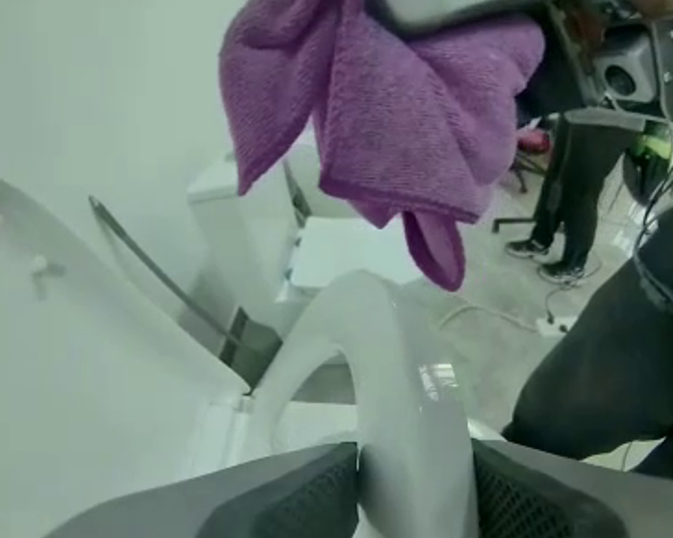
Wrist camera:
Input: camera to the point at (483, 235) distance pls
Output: 157.4 cm
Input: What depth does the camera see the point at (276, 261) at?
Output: 83.0 cm
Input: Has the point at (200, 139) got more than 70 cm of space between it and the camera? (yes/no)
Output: yes
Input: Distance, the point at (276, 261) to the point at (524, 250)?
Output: 141.9 cm
